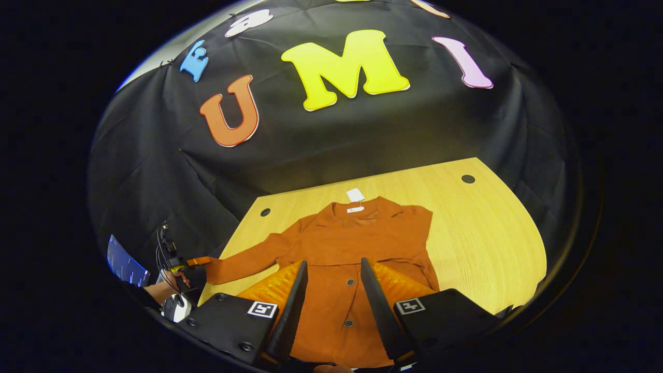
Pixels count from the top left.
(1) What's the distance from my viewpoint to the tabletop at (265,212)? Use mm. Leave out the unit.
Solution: 706
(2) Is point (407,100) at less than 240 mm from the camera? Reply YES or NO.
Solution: NO
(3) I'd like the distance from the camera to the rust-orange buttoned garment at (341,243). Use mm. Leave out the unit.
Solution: 432
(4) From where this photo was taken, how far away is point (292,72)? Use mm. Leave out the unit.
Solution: 411
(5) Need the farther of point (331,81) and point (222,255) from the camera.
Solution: point (222,255)
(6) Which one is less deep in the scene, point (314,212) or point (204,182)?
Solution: point (314,212)
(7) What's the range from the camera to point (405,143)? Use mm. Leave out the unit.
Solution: 542
